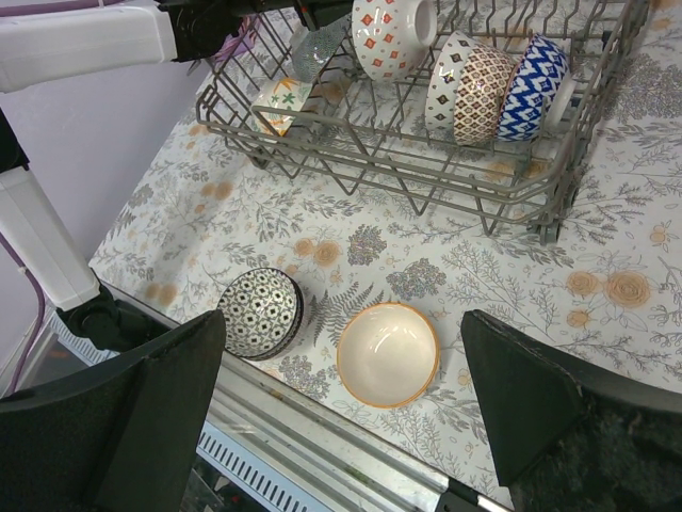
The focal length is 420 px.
(1) What depth does the camera see the point at (359, 369) at?
Solution: 46.5 cm
(2) Please tell me the depth of the point at (551, 329) as seen from the camera.
Solution: 43.4 cm
(3) So how far away from us is the point at (197, 399) in this picture?
Solution: 12.1 cm
(4) How far away does the point at (566, 482) sit from the point where this was shot?
Solution: 7.8 cm
(5) From the camera, how far is the point at (91, 100)?
Solution: 78.8 cm
(6) Say whether the point at (268, 492) is located less than 40 cm from the camera that shot this.
Solution: No
